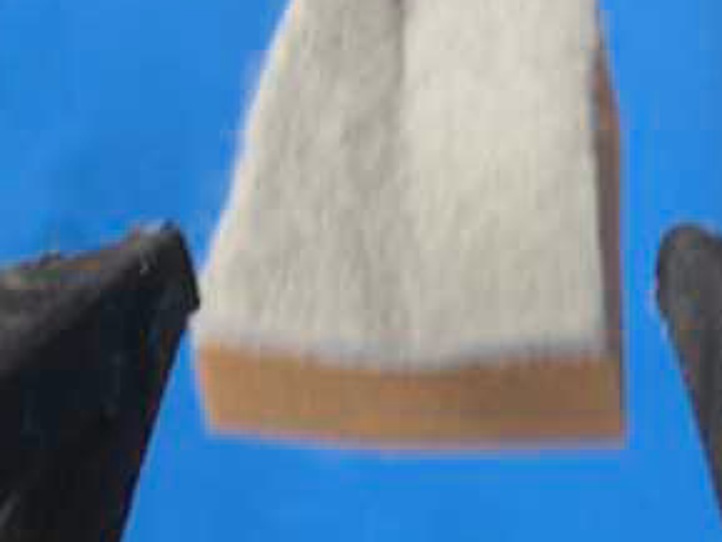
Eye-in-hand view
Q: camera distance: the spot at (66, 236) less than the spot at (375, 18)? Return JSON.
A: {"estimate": false}
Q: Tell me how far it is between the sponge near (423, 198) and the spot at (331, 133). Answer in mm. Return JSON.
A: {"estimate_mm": 17}
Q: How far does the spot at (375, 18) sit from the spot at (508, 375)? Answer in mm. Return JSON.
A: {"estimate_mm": 60}
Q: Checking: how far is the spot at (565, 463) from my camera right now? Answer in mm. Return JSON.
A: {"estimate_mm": 369}
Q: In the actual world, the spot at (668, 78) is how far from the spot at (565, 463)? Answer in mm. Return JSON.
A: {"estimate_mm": 118}
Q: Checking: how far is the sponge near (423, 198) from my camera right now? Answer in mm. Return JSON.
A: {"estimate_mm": 223}
